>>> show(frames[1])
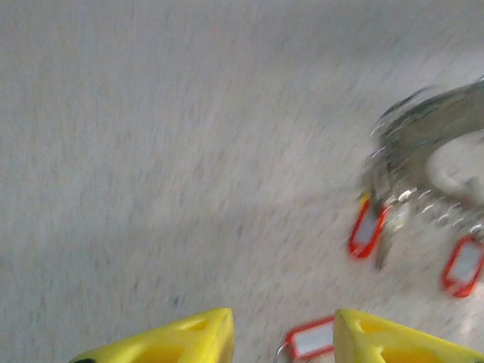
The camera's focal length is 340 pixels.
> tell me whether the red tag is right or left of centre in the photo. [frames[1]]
right
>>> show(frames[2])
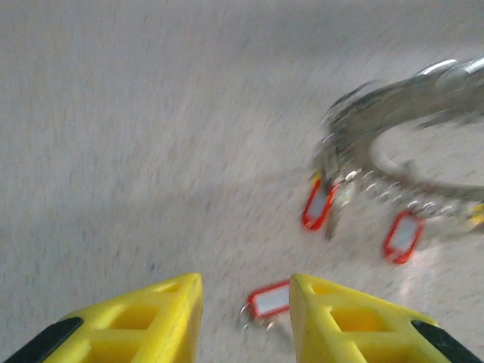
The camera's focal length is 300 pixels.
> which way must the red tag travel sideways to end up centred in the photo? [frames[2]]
left
